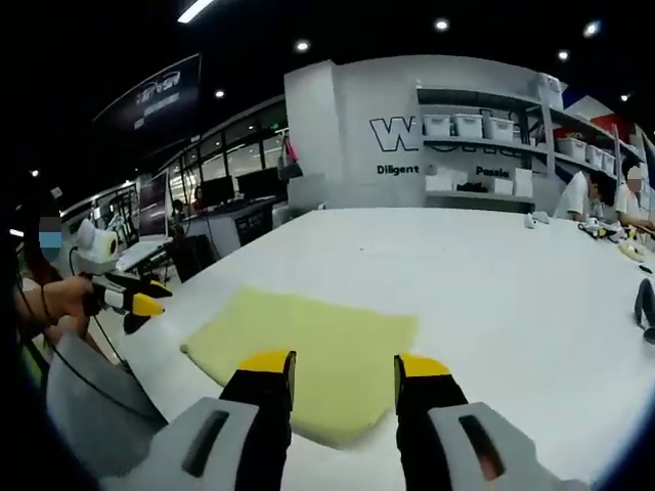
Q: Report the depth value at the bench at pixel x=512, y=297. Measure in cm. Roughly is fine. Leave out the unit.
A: 31
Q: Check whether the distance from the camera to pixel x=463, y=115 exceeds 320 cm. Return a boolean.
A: false
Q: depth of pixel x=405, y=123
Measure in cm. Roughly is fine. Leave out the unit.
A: 224
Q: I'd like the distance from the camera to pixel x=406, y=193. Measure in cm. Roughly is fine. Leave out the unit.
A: 260
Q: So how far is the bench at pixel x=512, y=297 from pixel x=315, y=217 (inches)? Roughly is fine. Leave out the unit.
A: 37
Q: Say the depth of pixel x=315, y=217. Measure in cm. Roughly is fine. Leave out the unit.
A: 109
